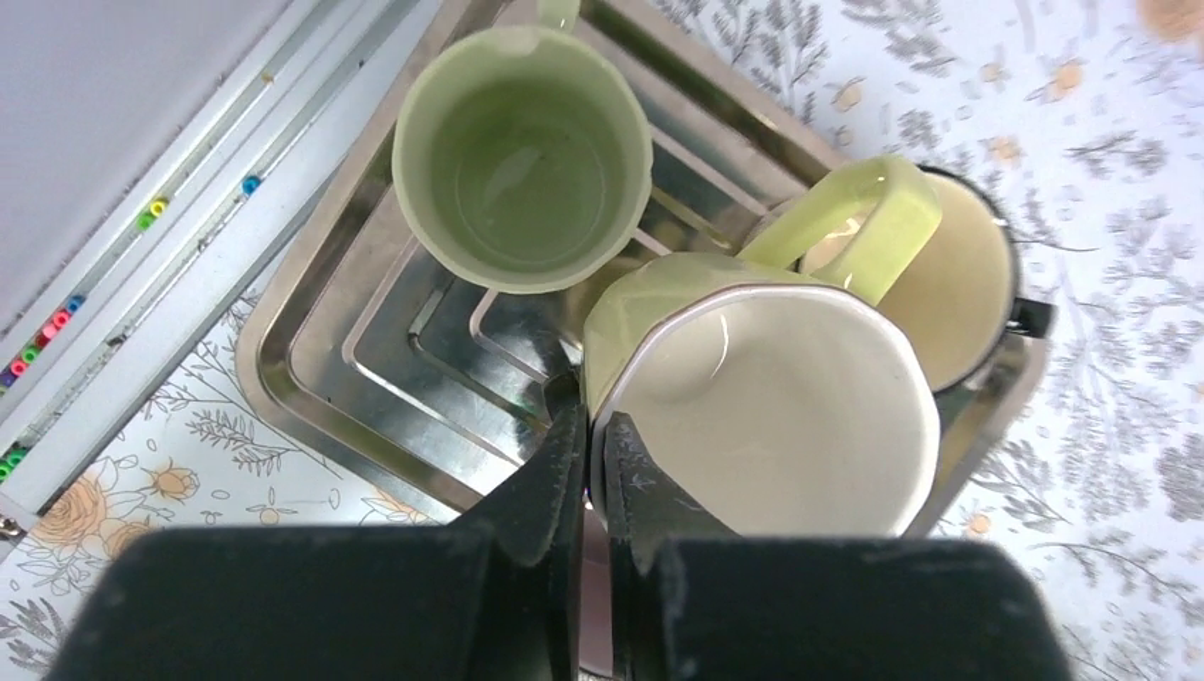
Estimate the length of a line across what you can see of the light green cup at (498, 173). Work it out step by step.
Actual size ≈ 8.7 cm
Opposite edges: (409, 226), (632, 95)
Size in pixels = √((632 − 409)² + (226 − 95)²) = 259 px
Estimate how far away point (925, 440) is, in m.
0.14
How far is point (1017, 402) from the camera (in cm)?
33.0
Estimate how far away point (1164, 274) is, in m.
0.33
